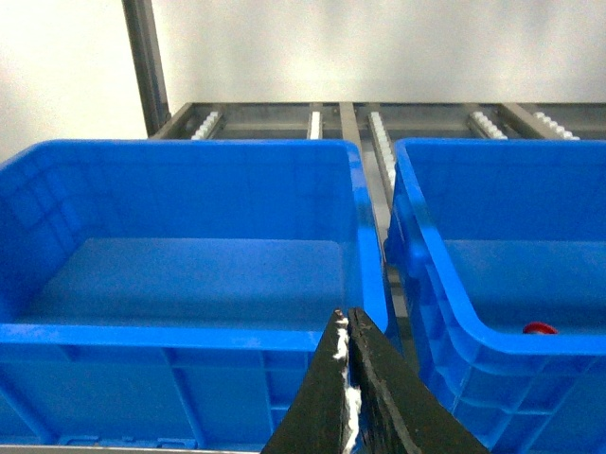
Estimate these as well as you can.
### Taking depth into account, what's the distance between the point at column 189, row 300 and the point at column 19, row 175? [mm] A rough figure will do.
My estimate is 249 mm.

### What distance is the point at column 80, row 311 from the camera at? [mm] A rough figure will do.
Approximately 478 mm.

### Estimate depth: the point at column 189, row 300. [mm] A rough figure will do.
Approximately 494 mm.

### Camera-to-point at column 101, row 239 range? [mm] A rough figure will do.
It's about 579 mm away.

